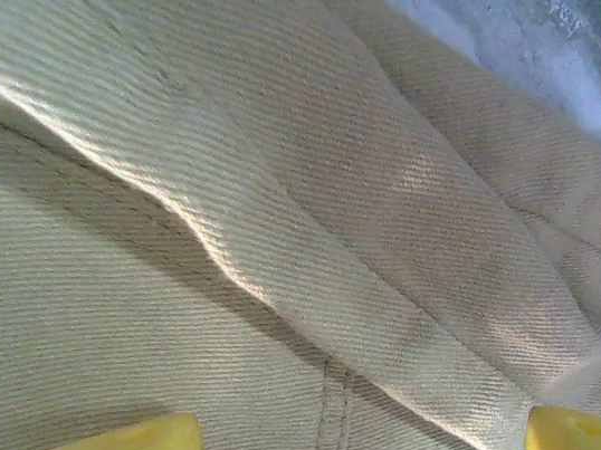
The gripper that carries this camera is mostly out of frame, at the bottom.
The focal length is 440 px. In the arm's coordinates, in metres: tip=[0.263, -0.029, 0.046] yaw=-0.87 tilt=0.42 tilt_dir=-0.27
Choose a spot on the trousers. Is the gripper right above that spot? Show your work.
Trousers: at (326, 246)
Spot straight below the gripper: (329, 384)
Offset right in the image ≈ -0.003 m
Offset up in the image ≈ 0.039 m
Image right, in the arm's axes = (cos(yaw), sin(yaw)) = (cos(-0.87), sin(-0.87)) = (0.645, -0.764)
Image up, in the arm's axes = (-sin(yaw), cos(yaw)) = (0.764, 0.645)
Move = offset right × image right + offset up × image up = -0.003 × (0.645, -0.764) + 0.039 × (0.764, 0.645) = (0.028, 0.027) m
Target = tip + move = (0.263, -0.029) + (0.028, 0.027) = (0.291, -0.002) m
Length of the move = √(0.028² + 0.027²) = 0.039 m
Lined up (within 0.02 m)? 0.039 ≥ 0.02, so no
